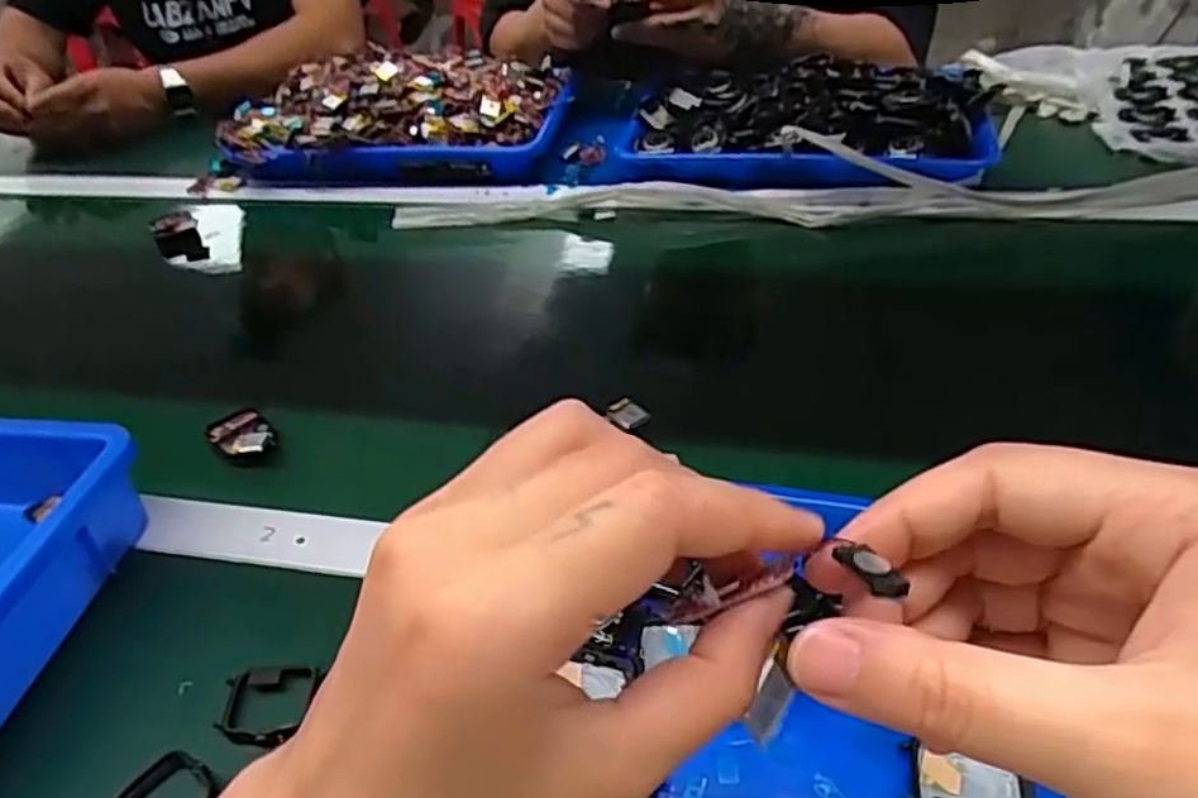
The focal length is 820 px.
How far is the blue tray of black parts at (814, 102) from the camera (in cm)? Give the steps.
Opposite edges: (634, 125), (989, 117)
Real size ~ 32.8 cm
Apparent size = sqrt((989 - 634)**2 + (125 - 117)**2) = 355 px
Depth = focal length * real size / apparent size = 820 * 32.8 / 355 = 75.8 cm
